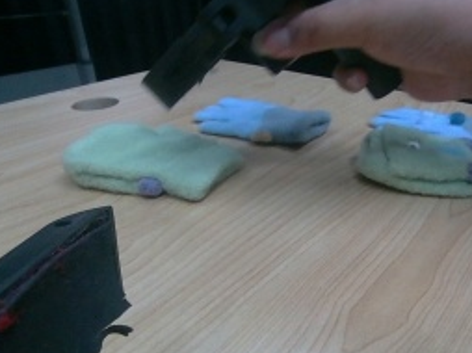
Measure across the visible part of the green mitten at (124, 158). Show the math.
True size ~ 11.8 cm
Opposite edges: (64, 153), (238, 168)
Size in pixels = sqrt((238 - 64)**2 + (168 - 153)**2) = 175 px
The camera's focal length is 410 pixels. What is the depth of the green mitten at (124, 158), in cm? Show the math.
Depth = focal length * true size / size in pixels = 410 * 11.8 / 175 = 27.6 cm
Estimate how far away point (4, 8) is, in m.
1.35
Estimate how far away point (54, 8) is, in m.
1.40
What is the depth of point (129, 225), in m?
0.24
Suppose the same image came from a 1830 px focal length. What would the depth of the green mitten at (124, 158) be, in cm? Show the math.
Depth = focal length * true size / size in pixels = 1830 * 11.8 / 175 = 123.4 cm
